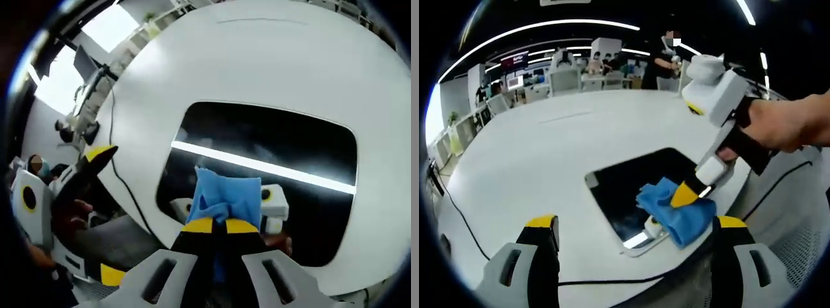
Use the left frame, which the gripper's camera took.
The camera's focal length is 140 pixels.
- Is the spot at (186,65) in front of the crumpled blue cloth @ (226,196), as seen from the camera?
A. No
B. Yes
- A
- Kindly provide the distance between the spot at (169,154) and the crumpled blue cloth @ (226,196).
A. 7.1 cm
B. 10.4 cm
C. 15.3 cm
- B
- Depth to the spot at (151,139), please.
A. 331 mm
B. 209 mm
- B
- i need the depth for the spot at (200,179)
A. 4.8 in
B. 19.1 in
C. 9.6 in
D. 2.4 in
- A
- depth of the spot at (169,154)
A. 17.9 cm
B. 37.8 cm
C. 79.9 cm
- A
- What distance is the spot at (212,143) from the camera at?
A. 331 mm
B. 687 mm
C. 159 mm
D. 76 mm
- C
